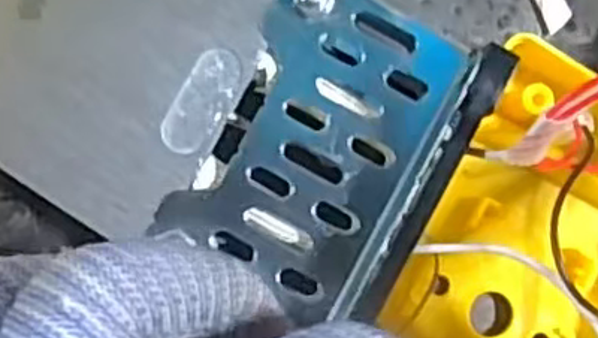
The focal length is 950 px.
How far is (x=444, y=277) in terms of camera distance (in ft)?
0.764

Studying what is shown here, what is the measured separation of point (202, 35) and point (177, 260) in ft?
0.235

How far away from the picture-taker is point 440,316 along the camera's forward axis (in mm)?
230

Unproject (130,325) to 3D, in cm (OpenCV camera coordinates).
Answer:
(-2.4, 2.2, 13.7)

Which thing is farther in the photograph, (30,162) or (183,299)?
(30,162)

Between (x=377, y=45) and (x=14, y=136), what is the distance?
0.263ft

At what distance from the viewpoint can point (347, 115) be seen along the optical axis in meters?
0.206

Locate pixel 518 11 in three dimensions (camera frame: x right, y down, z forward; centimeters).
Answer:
(5.5, -3.9, 23.7)

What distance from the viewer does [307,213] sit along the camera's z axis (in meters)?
0.205

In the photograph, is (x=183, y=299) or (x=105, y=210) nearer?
(x=183, y=299)

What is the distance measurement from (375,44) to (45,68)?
0.071 m

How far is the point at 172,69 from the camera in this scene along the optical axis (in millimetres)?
205

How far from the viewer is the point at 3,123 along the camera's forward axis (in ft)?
0.659

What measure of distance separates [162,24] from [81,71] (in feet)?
0.065

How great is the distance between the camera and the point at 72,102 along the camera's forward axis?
0.203m

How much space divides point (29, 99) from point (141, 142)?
25mm

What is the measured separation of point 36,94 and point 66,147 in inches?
0.51

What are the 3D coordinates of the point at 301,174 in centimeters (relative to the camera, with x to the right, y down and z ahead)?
(0.0, 0.1, 20.5)

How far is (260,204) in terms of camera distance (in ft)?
0.669

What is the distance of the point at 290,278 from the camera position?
0.204 meters
